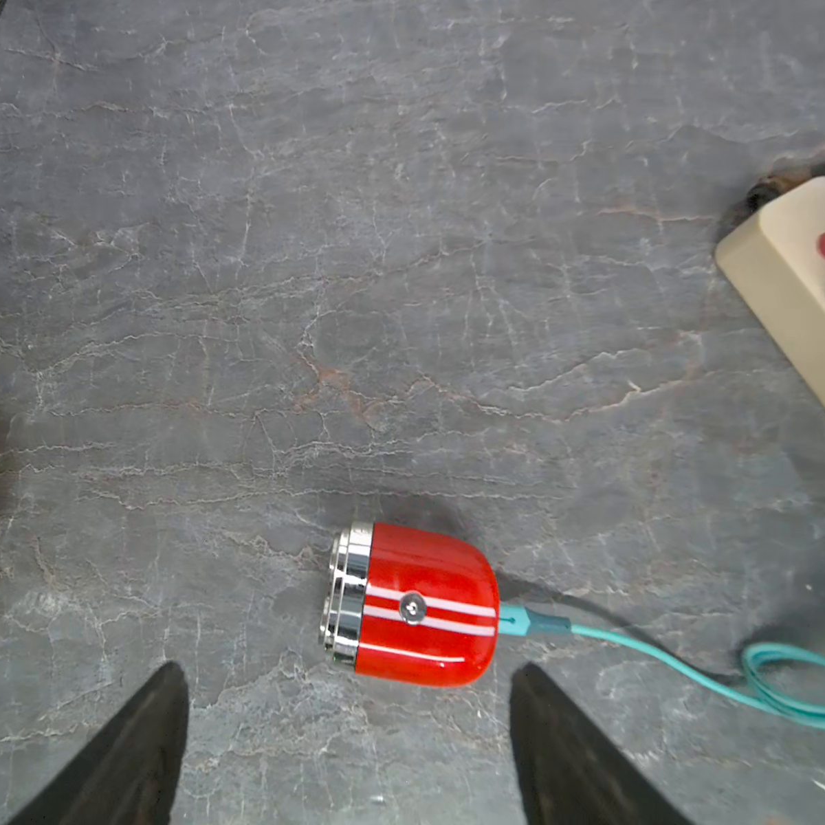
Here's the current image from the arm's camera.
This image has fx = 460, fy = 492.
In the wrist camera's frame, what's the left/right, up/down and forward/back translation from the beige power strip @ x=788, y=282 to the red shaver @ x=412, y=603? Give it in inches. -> left 6.9 inches, down 4.9 inches and back 1.2 inches
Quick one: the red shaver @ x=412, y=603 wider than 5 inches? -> nope
